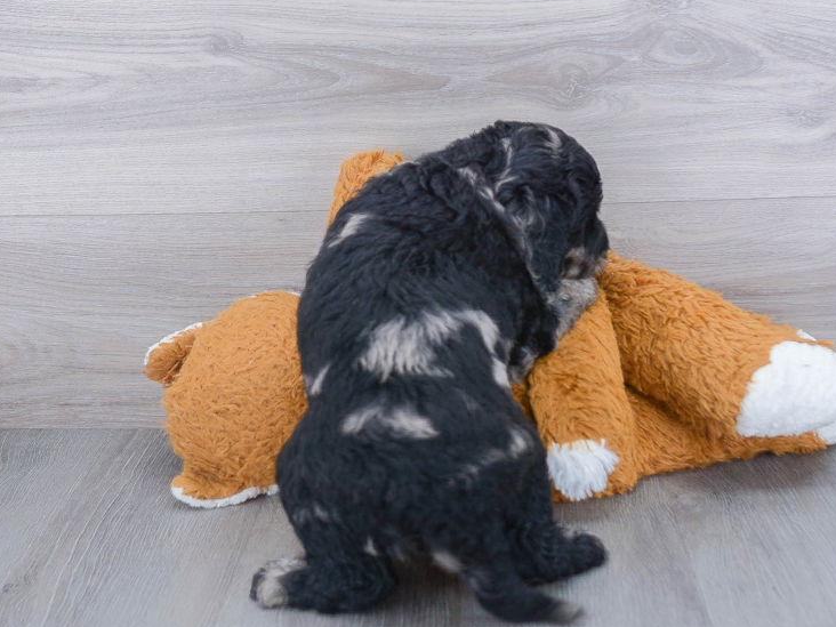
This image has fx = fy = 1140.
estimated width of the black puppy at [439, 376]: 14.0 cm
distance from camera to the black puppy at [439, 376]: 61.3 cm
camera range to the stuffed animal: 71.5 cm
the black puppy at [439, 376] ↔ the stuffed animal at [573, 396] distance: 13.6 cm
